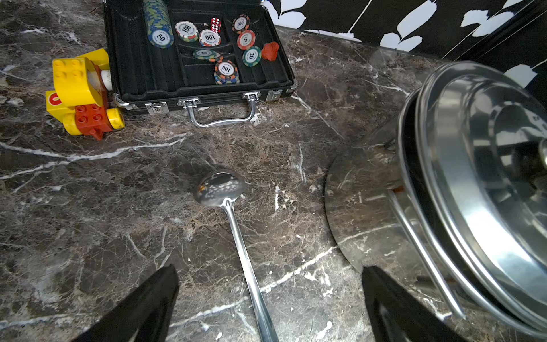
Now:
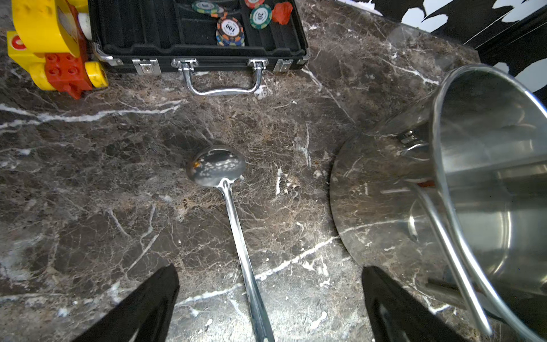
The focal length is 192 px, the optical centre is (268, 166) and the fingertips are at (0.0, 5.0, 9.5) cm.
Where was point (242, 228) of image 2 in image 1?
[245, 243]
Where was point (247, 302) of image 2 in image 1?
[254, 314]
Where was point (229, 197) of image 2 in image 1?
[231, 215]
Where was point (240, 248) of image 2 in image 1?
[244, 262]
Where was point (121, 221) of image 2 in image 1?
[137, 244]
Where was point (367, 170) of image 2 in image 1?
[359, 179]
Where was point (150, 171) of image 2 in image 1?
[161, 197]
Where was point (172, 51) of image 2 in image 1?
[178, 93]
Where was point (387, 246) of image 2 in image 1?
[386, 251]
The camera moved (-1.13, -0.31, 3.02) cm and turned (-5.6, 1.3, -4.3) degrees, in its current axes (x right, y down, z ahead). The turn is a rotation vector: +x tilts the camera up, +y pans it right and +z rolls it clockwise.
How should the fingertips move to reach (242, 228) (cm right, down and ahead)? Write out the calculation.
Match in image 1: (245, 243)
Lens distortion: small
Corrected for the turn = (245, 243) rotated by (5.6, -1.3, 4.3) degrees = (237, 220)
Parallax in y = 220 - 228 = -8 px, too small to triangulate
Estimated depth ~ 25.8 cm
Right of the camera ~ -3.6 cm
Down from the camera ~ 7.9 cm
Offset = (right, down, depth) - fingertips = (-3.6, 7.9, 25.8) - (0.0, 5.0, 9.5) = (-3.6, 2.9, 16.3) cm
Between the fingers? no
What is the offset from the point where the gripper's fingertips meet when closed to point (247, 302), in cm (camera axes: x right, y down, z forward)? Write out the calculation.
Match in image 1: (254, 314)
Lens distortion: small
Corrected for the turn = (254, 314) rotated by (5.6, -1.3, 4.3) degrees = (241, 285)
Parallax in y = 285 - 302 = -17 px
Pixels from centre = 285 - 166 = 119 px
Depth = (focal length * move down - pixels from centre * move ahead) / parallax = (192 * (-0.31) - 119 * 3.02) / (-17) = (-59.52 - 359.38) / (-17) = -418.9 / (-17) = 24.6 cm
Right of the camera ~ -2.7 cm
Down from the camera ~ 16.4 cm
Offset = (right, down, depth) - fingertips = (-2.7, 16.4, 24.6) - (0.0, 5.0, 9.5) = (-2.7, 11.4, 15.1) cm
Between the fingers? no
